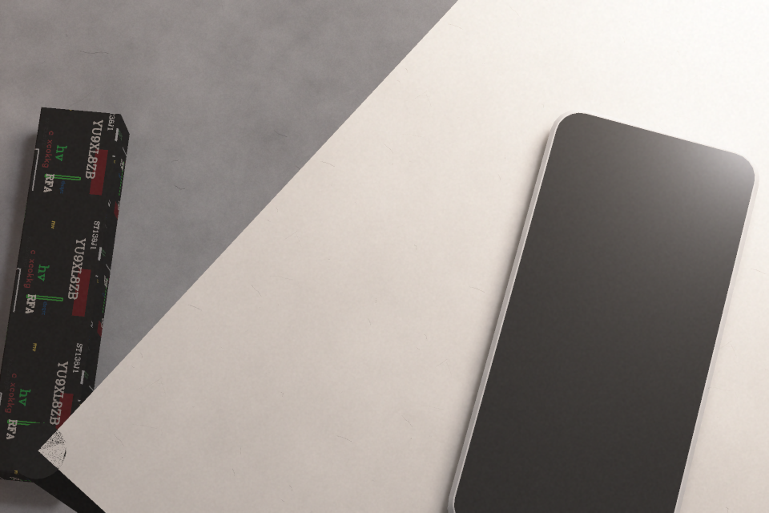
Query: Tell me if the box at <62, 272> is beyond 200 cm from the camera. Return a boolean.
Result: false
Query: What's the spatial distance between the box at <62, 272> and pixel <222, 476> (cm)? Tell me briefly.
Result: About 37.9 cm, straight-line.
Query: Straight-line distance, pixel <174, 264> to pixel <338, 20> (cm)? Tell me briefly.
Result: Straight line: 17.3 cm.
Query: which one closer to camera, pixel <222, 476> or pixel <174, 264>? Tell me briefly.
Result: Pixel <222, 476>.
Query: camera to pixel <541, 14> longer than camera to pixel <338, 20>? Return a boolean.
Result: false
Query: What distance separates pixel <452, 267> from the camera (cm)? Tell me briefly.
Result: It's about 61.3 cm away.
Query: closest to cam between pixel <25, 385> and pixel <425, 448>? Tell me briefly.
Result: pixel <425, 448>
